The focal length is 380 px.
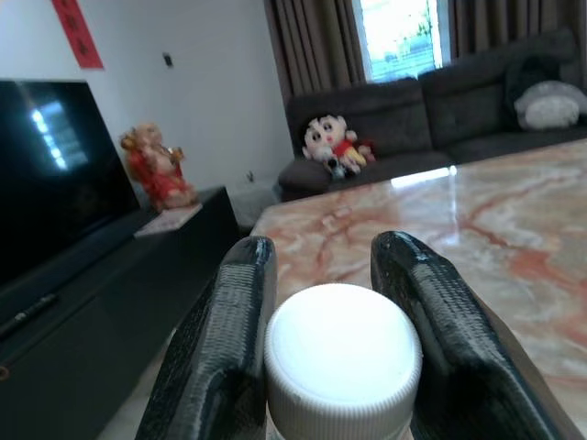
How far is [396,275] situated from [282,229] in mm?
574

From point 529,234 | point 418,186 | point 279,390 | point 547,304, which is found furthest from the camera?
point 418,186

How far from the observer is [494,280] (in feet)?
1.171

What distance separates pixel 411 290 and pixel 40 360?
3.290 feet

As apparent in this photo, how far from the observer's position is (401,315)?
0.069m

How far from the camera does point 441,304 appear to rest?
0.207ft

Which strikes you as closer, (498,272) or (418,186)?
(498,272)

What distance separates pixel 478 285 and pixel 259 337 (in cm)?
35.2

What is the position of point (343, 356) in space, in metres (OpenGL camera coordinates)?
(0.008, -0.024, -0.063)

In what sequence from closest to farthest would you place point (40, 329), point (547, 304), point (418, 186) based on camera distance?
point (547, 304) → point (418, 186) → point (40, 329)

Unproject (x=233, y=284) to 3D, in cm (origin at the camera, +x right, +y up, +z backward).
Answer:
(-1.1, -1.2, -6.6)

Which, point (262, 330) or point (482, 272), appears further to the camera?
point (482, 272)

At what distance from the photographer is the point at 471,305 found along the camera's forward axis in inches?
2.45

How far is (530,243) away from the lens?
404 millimetres

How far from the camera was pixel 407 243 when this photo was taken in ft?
0.271

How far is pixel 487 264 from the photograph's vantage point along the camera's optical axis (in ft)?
1.268

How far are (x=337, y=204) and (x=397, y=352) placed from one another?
2.125ft

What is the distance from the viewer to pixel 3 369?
738 mm

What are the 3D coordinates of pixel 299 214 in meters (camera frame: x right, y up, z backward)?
(0.005, 0.005, -0.709)

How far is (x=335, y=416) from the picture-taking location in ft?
0.185

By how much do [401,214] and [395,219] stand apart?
1.7 cm

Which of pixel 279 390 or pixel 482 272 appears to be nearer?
pixel 279 390

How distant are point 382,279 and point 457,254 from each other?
0.370 m
